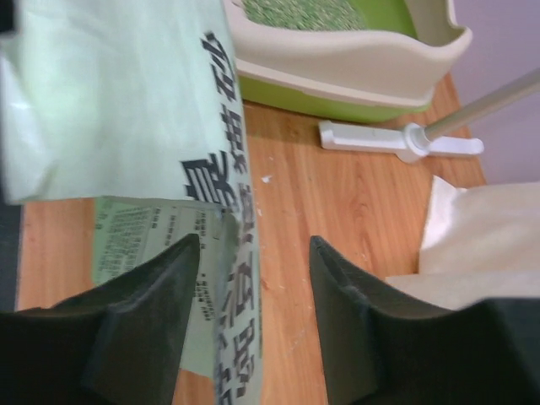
Input: Depth of the spot at pixel [323, 229] from the viewer? Tell me briefly.
Output: Around 15.5 inches.
Input: Under 7 inches from the camera, the spot at pixel [75, 252]? True or false?
Output: false
Input: Is the spot at pixel [32, 38] at less than 1.3 inches from the camera? True or false?
Output: false
Input: Measure the spot at pixel [75, 252] to the spot at pixel [68, 255], straight line. Tell me briefly.
Output: 0.2 inches or so.
Input: Could you estimate how far the spot at pixel [35, 127] is from the camera? Tell me briefly.
Output: Looks like 2.7 inches.
Input: Say how far the spot at pixel [235, 192] is from the spot at pixel [35, 127]. Answer in a sentence.
Output: I'd say 2.5 inches.
Input: Find the real distance, not the image one, between the spot at pixel [32, 38] and the spot at pixel [57, 235]. Tell me briefly.
Output: Looks like 9.1 inches.
Input: Camera distance of the spot at pixel [235, 192]? Tell me briefly.
Output: Around 4.7 inches.
